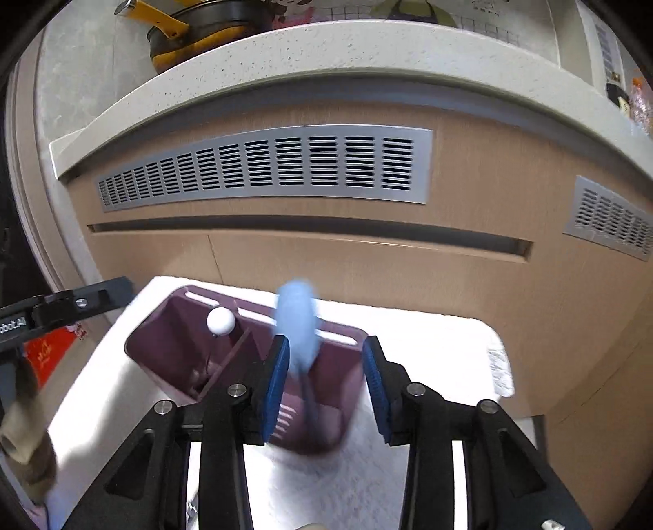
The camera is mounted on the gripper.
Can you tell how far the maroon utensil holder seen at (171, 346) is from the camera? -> Approximately 0.20 m.
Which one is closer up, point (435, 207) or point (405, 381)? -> Closer: point (405, 381)
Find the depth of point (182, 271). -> That's 0.40 m.
